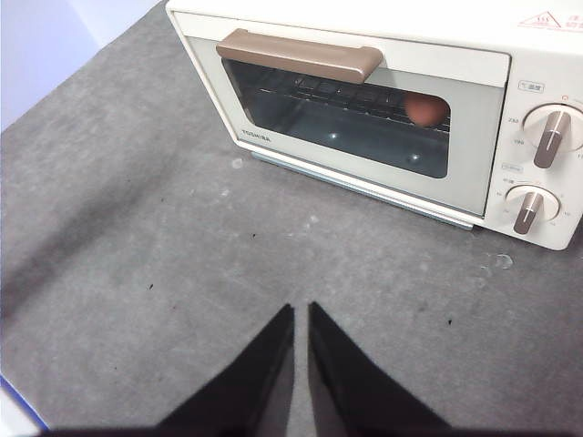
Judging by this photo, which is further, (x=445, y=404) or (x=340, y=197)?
(x=340, y=197)

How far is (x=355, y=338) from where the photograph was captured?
0.36m

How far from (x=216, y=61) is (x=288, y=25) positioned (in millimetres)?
122

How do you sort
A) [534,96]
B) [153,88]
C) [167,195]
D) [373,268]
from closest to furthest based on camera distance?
[534,96] < [373,268] < [167,195] < [153,88]

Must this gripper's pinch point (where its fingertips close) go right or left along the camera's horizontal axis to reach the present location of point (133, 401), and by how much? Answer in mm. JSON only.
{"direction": "left", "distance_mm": 151}

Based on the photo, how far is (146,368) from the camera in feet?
1.28

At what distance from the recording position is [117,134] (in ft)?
2.06

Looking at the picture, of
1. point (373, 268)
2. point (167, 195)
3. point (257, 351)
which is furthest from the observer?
point (167, 195)

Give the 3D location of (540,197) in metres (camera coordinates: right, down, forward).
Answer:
(0.172, -0.014, 0.293)

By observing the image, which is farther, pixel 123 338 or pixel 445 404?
pixel 123 338

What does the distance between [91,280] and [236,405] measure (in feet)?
1.51

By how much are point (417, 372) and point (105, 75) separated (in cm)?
71.8

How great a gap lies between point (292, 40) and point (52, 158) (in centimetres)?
49.2

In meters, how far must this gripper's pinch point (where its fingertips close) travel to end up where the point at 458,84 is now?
0.21

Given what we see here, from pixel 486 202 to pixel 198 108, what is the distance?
440mm

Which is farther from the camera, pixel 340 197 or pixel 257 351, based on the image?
pixel 340 197

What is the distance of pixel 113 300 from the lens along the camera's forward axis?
1.462ft

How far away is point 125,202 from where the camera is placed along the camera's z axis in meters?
0.53

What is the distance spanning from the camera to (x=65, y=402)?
389mm

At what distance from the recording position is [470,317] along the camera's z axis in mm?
346

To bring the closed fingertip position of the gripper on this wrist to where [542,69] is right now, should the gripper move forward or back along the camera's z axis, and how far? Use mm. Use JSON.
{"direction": "forward", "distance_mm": 103}

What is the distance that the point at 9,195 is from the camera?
0.60m

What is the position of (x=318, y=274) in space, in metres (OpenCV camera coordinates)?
(0.019, 0.057, 0.404)

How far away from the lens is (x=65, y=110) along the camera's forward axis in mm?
704

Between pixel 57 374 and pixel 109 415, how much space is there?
82mm

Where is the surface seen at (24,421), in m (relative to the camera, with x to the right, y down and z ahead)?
(-0.260, 0.194, 0.386)

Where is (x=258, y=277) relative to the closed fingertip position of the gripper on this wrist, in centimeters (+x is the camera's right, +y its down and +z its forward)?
(-4.2, 3.2, 29.6)
